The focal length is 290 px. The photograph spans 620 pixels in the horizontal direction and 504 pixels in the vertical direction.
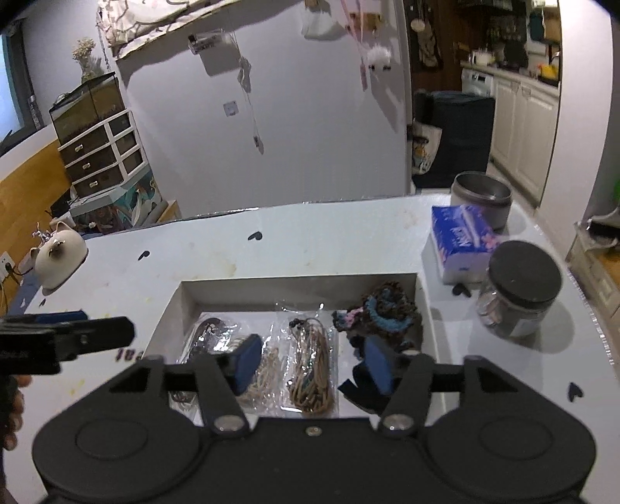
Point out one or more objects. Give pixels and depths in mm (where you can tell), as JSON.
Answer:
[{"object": "blue tissue pack", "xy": [460, 240], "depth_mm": 340}, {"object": "black lid", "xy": [519, 291], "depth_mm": 247}, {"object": "metal tin", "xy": [481, 193]}]

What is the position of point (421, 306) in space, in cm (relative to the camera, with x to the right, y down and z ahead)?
(11.8, 4.1, 30.5)

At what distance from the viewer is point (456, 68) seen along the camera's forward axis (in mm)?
2241

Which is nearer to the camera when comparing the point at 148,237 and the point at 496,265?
the point at 496,265

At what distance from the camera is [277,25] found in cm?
73.8

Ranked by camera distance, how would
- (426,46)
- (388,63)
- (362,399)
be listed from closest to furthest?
(362,399)
(388,63)
(426,46)

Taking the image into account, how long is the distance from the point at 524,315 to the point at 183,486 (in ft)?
1.085

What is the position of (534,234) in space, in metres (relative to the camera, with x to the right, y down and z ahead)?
(0.391, -0.063, 0.406)

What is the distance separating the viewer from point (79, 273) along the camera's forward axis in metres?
0.540

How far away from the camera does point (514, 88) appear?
1.425 metres

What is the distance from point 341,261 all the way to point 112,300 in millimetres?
431

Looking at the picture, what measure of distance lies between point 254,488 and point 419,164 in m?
1.287

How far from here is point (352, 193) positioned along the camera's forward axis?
1211 millimetres

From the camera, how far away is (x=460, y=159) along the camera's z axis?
3.612 ft

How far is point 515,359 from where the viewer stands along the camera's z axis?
0.870ft

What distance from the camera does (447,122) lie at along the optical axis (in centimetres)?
98.9

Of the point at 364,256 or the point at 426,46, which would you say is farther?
the point at 426,46

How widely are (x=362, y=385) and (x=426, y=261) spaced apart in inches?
8.68
